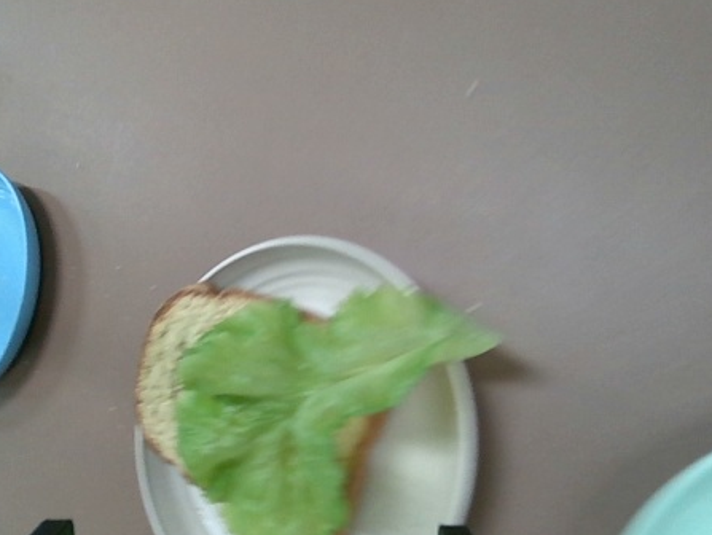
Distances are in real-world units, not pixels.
Distance (point column 67, row 378, point column 367, row 42) = 11.7 inches
point column 598, row 120 / point column 473, row 174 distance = 2.3 inches
less depth (point column 67, row 378 vs point column 367, row 42) = Point column 367, row 42
point column 219, row 72 range from camera = 15.8 inches
point column 112, row 209 range from camera = 16.7 inches
